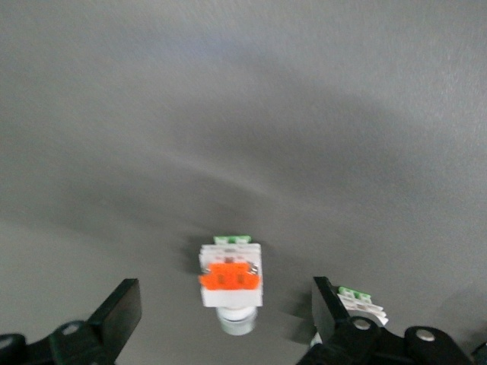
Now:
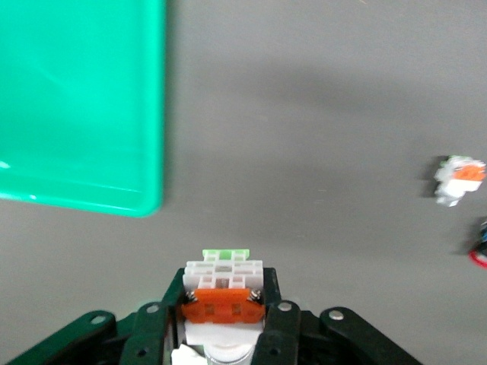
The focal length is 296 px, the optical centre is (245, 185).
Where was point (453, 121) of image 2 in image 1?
[345, 231]
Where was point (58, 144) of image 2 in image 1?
out of view
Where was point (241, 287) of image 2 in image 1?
moved
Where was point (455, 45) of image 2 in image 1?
[349, 93]
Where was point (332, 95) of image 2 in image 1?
[120, 134]
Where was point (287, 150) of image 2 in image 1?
[48, 216]
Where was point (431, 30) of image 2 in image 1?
[304, 51]
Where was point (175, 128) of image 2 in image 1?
out of view
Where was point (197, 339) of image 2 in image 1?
moved
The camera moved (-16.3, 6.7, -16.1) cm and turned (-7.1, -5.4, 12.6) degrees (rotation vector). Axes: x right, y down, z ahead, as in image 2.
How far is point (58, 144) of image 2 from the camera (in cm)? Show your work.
In image 1: out of view, so can't triangulate
Depth by eye ≈ 37.8 cm
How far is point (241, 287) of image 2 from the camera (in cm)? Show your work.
In image 1: it moved, so can't triangulate
Depth by eye ≈ 12.9 cm
